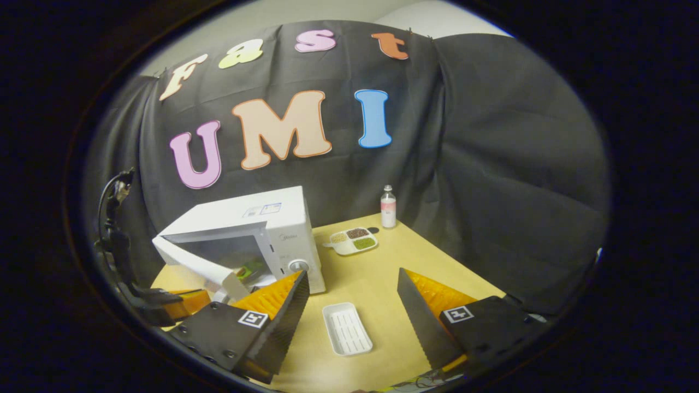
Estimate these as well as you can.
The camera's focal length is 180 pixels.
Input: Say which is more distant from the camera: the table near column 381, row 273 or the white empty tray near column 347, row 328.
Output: The table
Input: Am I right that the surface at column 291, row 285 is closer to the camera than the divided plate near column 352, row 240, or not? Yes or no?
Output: Yes
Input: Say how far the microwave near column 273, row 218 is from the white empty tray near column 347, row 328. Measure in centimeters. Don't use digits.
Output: Thirty centimetres
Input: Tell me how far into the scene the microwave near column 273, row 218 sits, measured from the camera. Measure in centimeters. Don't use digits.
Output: Thirty-two centimetres
